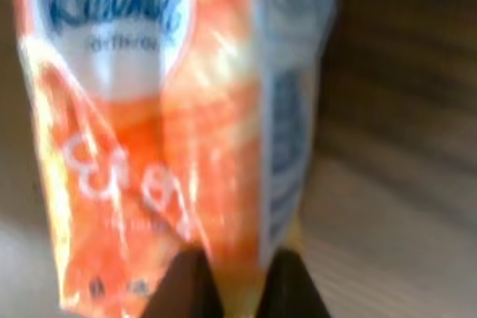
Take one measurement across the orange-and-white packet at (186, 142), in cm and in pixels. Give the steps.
Physical size ≈ 4.8 cm
Edge pixels: (40, 160), (312, 127)
Size in pixels = √((312 - 40)² + (160 - 127)²) = 274 px
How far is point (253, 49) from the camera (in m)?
0.07
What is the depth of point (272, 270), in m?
0.08
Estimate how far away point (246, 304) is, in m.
0.08
